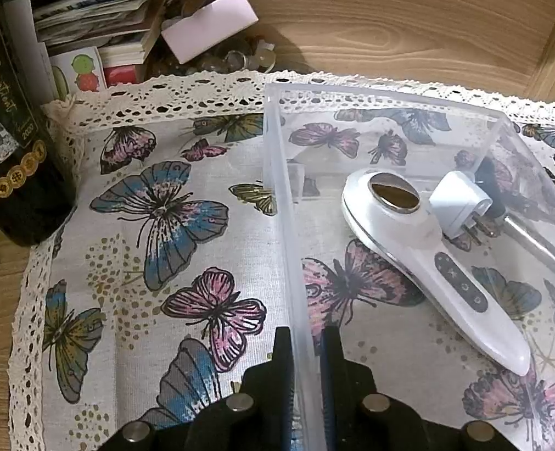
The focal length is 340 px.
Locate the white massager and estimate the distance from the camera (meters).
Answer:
[423, 255], 0.165 meters

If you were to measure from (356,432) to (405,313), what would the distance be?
119mm

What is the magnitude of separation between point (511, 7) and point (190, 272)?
48.6 cm

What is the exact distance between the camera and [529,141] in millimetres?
313

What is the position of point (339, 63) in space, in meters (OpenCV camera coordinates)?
(0.067, -0.187, 0.353)

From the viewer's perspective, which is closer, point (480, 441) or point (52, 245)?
point (480, 441)

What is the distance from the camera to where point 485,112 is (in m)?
0.183

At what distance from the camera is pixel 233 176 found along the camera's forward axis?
0.234 m

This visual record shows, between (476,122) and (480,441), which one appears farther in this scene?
(476,122)

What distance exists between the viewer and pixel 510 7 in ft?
0.969

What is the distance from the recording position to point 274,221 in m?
0.209

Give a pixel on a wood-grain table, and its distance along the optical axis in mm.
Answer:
(407, 1), 298 mm

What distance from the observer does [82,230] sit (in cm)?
19.6

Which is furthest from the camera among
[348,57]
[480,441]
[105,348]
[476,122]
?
[348,57]

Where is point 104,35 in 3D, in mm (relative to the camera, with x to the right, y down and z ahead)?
(-119, -130, 181)

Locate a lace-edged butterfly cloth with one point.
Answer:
(154, 238)

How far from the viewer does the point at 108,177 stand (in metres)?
0.232

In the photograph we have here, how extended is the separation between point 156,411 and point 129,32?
0.746 feet

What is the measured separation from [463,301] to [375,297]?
0.161 ft

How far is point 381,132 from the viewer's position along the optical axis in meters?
0.195
